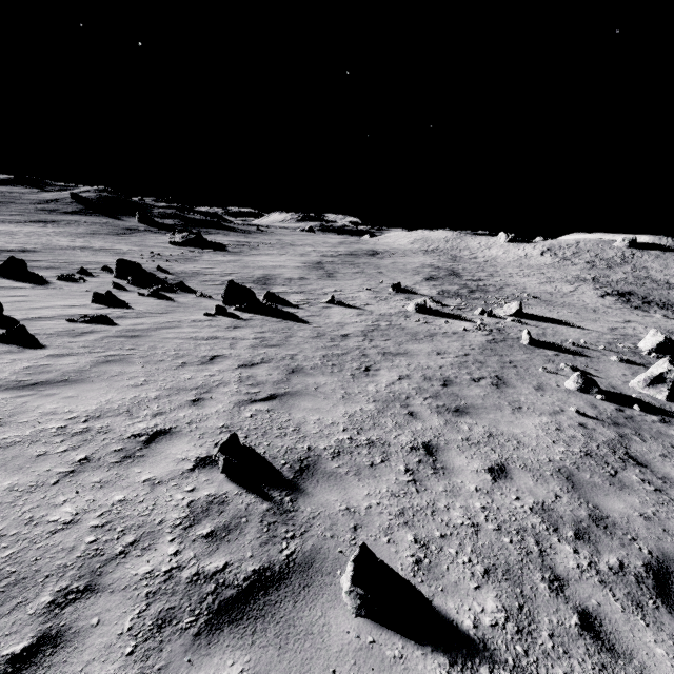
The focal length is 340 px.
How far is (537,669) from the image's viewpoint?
244 cm

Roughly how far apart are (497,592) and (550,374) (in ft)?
33.5

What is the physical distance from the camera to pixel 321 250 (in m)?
64.4

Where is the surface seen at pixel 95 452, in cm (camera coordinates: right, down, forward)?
(-301, 144, 420)

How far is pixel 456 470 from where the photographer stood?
4977 millimetres

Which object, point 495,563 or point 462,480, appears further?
point 462,480

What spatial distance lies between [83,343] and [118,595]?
26.4 feet

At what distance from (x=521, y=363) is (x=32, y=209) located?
3892 inches

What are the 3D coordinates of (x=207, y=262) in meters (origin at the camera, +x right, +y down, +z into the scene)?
(-13.24, -7.62, 34.59)

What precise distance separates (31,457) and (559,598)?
5781mm

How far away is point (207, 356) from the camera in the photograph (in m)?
8.77

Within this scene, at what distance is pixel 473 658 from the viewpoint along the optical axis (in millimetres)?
2441

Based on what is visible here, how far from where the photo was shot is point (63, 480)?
3637 millimetres

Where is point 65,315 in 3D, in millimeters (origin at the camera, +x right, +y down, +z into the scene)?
(-9568, -762, 11891)

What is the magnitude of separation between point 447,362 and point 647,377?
6421mm

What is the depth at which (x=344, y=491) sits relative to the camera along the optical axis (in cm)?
412

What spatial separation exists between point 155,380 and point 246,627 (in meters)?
5.43

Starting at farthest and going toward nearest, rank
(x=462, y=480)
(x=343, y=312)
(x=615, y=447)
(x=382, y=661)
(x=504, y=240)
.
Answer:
(x=504, y=240), (x=343, y=312), (x=615, y=447), (x=462, y=480), (x=382, y=661)

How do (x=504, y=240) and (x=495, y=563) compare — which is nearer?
(x=495, y=563)

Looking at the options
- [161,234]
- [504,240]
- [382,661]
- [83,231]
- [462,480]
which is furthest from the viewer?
[504,240]

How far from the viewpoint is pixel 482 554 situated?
3.45 m

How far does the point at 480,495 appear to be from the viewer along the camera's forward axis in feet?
14.6

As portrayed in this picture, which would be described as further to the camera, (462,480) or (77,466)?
(462,480)
